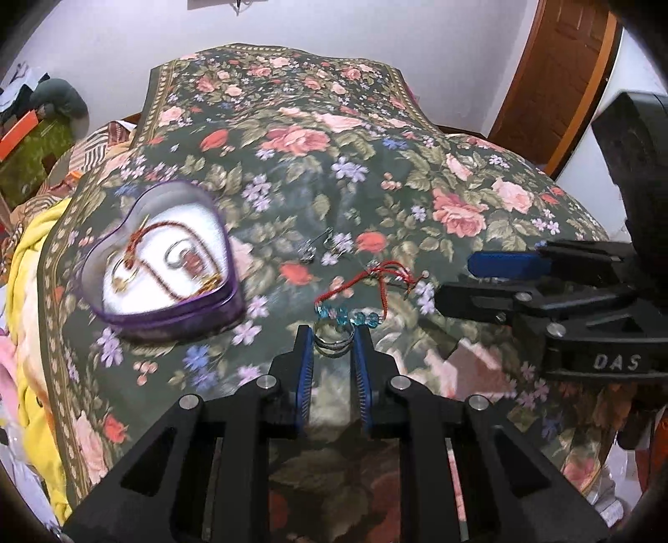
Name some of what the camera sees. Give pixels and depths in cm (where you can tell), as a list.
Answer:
- wooden door (555,79)
- purple heart-shaped tin (161,261): 11.7 cm
- silver ring (334,343)

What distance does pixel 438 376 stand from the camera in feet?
0.414

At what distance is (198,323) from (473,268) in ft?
0.537

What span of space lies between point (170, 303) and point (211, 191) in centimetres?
10.4

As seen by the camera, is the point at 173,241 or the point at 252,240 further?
the point at 252,240

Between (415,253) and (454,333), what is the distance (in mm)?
66

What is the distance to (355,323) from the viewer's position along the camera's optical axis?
14.0 cm

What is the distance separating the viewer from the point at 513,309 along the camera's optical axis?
8.9 centimetres

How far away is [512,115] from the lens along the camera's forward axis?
54.20 inches

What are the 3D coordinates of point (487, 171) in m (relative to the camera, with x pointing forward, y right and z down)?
(0.229, 0.165, -0.106)

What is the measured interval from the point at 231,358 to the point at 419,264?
13.6 centimetres

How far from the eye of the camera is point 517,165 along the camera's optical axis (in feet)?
0.753

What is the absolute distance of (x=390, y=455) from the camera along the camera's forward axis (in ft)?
0.321

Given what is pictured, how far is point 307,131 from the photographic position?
0.216m

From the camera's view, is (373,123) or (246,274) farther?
(373,123)

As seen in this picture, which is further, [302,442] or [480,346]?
[480,346]

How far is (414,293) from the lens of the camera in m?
0.158

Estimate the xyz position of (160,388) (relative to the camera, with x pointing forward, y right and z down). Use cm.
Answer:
(9.7, -8.8, 6.0)
